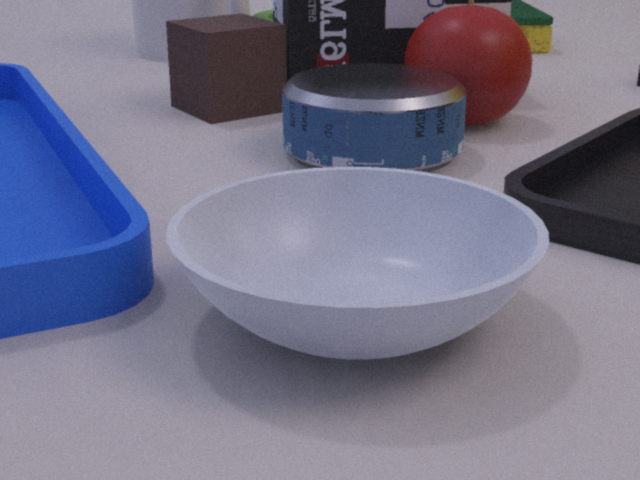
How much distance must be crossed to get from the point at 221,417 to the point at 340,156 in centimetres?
19.2

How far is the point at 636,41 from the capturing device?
715mm

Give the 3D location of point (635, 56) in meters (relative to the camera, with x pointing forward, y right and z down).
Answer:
(0.660, 0.224, -0.130)

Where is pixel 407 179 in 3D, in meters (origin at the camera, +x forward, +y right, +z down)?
(0.317, 0.030, -0.021)

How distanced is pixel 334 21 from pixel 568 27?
0.344m

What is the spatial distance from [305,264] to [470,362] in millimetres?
72

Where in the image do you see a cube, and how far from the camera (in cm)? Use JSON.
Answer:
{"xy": [226, 66], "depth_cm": 48.6}

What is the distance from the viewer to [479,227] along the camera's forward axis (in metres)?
0.298

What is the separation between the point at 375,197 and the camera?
12.57 inches

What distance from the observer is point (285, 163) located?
1.406 feet

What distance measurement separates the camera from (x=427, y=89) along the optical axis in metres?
0.413

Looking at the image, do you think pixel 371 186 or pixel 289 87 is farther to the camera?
pixel 289 87

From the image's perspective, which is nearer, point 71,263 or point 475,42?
point 71,263

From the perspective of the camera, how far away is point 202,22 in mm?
505

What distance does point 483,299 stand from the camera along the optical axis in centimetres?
23.3

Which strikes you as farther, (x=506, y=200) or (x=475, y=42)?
(x=475, y=42)

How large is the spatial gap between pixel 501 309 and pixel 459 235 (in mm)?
29

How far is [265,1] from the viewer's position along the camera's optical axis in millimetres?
920
